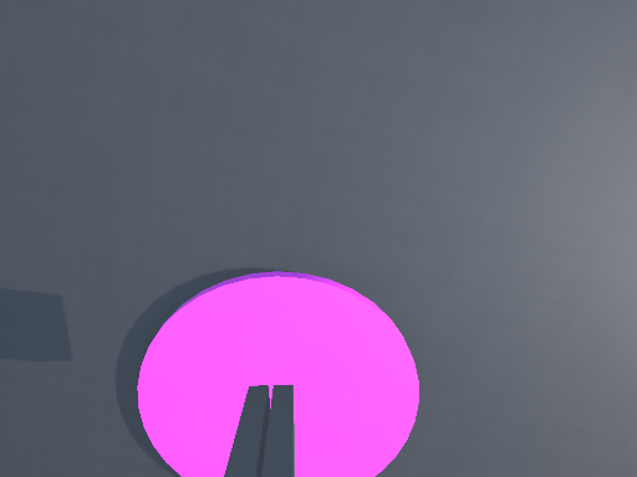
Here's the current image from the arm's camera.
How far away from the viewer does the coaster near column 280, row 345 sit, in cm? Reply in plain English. The depth of the coaster near column 280, row 345 is 13.1 cm.
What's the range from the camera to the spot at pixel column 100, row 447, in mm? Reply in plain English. Along the camera's viewing axis, the spot at pixel column 100, row 447 is 146 mm out.
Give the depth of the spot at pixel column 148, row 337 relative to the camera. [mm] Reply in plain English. The range from the camera to the spot at pixel column 148, row 337 is 133 mm.
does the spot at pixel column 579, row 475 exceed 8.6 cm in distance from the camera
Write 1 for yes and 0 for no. 1
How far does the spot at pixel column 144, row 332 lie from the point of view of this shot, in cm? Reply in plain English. In this image, the depth of the spot at pixel column 144, row 332 is roughly 13.2 cm.
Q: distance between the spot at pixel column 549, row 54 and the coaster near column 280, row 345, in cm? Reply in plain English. Between the spot at pixel column 549, row 54 and the coaster near column 280, row 345, the distance is 11.5 cm.
